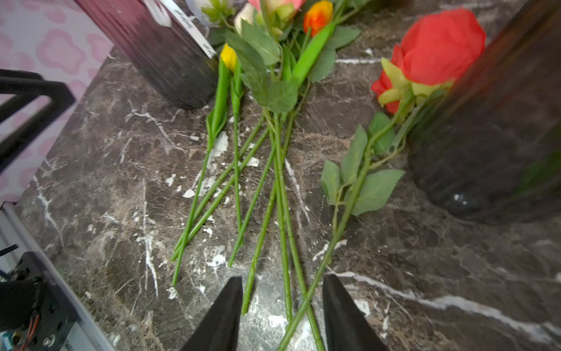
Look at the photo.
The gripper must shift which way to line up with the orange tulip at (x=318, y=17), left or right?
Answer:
Right.
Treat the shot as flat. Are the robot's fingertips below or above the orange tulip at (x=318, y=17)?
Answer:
Below.
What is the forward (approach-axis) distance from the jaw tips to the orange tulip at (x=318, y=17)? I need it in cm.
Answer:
~24.9 cm.
